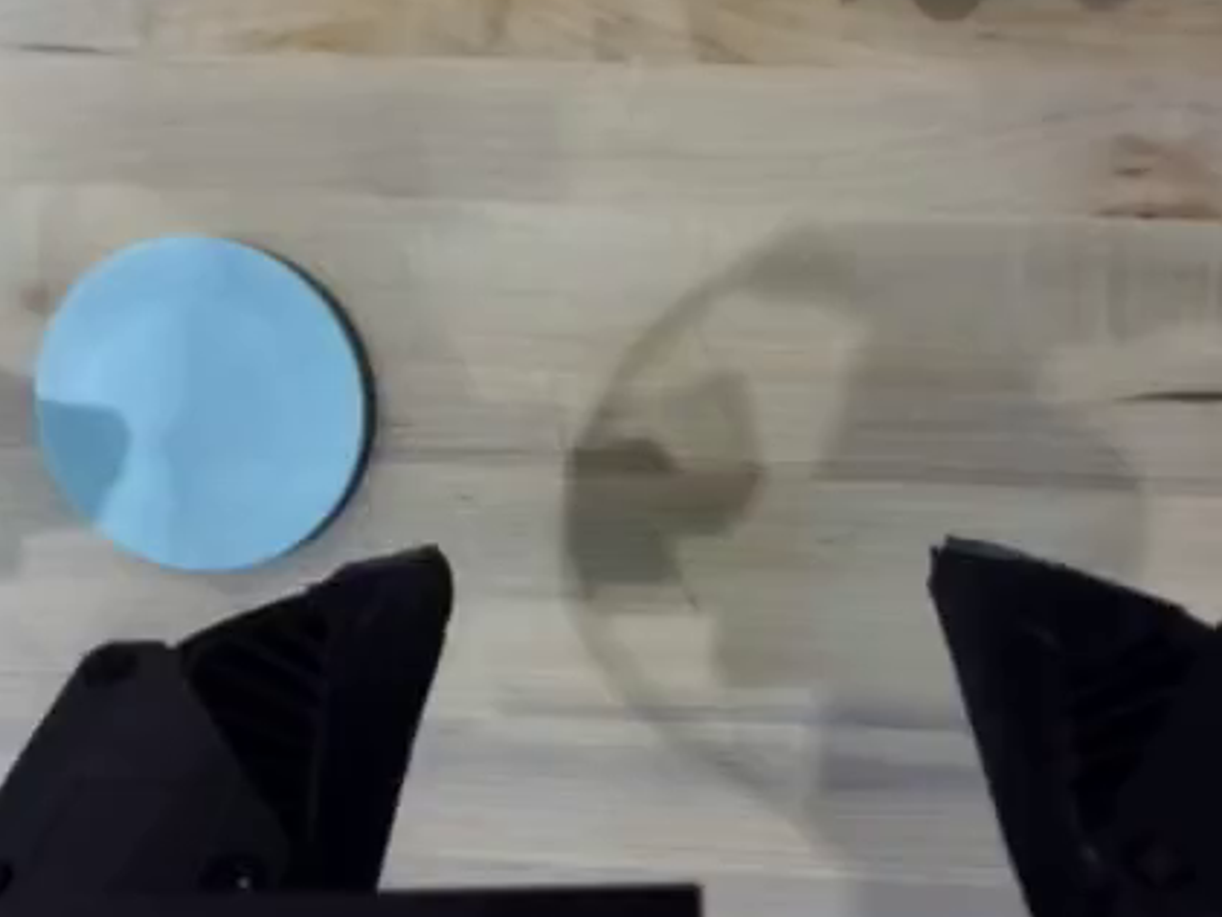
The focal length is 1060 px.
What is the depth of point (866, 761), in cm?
38.0
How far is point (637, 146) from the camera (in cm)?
35.5
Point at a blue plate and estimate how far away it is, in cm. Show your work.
Pixel: (201, 364)
Edge pixels: (39, 404), (370, 404)
Apparent span = 370 - 39 = 331 px
Actual span ~ 11.8 cm
Depth = focal length * actual span / apparent span = 1060 * 11.8 / 331 = 37.8 cm
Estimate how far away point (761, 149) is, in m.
0.354
